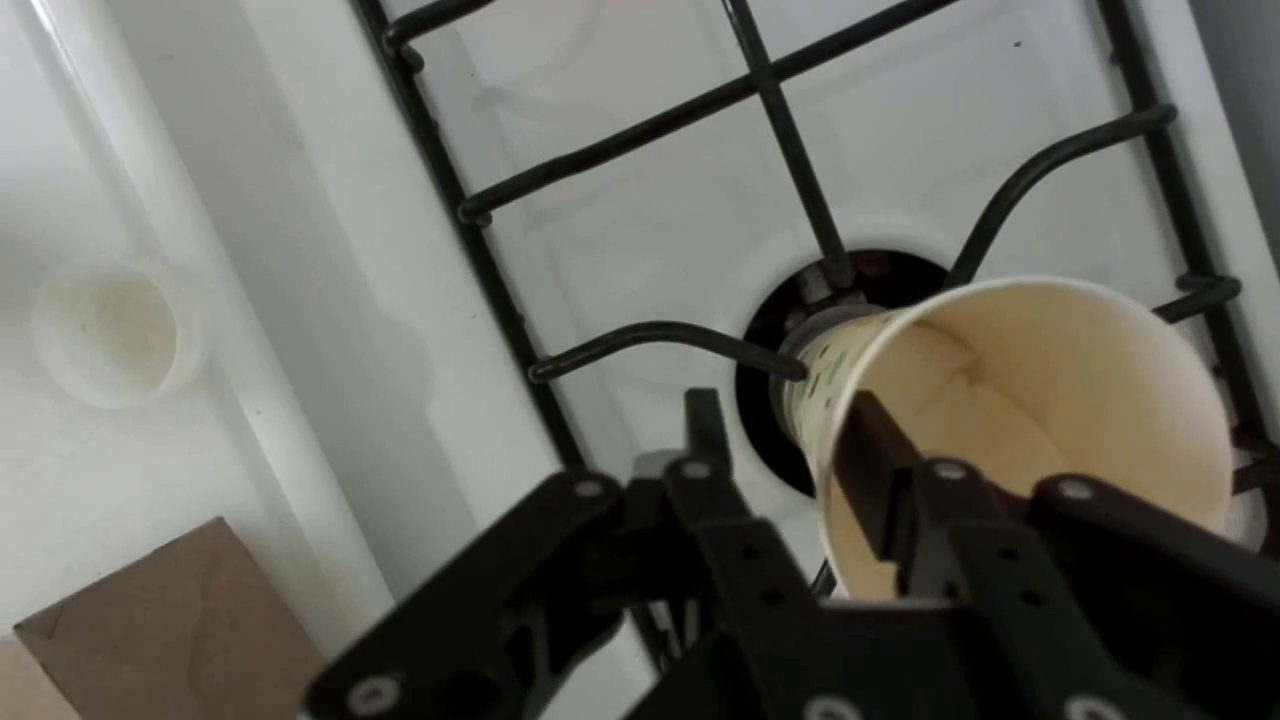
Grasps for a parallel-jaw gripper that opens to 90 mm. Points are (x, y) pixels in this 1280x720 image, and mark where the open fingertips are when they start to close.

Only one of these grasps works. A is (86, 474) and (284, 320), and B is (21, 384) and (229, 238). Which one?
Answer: B

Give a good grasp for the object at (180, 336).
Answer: [[35, 398], [227, 240]]

